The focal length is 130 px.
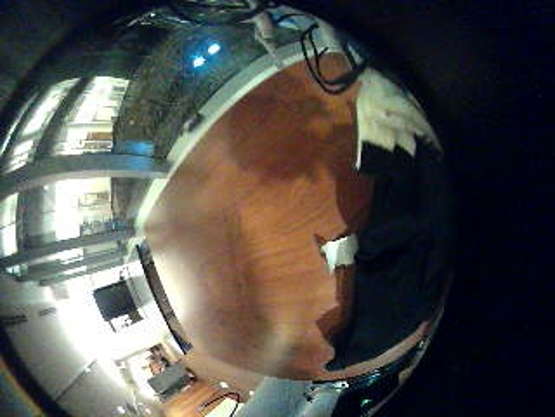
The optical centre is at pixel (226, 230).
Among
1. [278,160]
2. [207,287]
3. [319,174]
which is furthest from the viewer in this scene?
[207,287]

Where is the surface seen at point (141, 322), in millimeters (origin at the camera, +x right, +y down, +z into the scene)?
(-3602, 3894, 4174)

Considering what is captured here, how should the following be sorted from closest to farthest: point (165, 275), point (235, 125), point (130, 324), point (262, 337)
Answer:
point (235, 125), point (262, 337), point (165, 275), point (130, 324)

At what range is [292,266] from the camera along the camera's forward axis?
166 millimetres

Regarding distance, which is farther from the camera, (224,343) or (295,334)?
(224,343)

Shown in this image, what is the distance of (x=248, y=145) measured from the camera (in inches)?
6.90

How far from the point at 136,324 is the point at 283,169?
675.7 centimetres

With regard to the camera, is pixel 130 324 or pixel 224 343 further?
pixel 130 324

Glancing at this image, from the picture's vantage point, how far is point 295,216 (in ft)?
0.51

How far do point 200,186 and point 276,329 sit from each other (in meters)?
0.31

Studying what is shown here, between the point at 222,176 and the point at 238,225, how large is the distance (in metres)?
0.09

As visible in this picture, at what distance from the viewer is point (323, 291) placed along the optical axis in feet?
0.46

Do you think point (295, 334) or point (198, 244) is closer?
point (295, 334)

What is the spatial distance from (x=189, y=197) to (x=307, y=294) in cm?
28.6

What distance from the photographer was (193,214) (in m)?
0.28

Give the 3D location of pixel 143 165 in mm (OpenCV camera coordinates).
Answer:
(-506, -400, 659)

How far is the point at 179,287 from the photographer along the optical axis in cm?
38.3

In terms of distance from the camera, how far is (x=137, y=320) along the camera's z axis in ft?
13.50

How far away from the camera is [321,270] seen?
14.1 cm

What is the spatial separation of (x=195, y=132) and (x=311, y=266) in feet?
2.50

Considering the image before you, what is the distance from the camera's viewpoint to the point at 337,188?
0.383ft

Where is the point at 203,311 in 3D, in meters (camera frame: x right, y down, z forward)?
(-0.061, 0.225, 0.323)

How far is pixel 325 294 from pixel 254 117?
0.923 feet
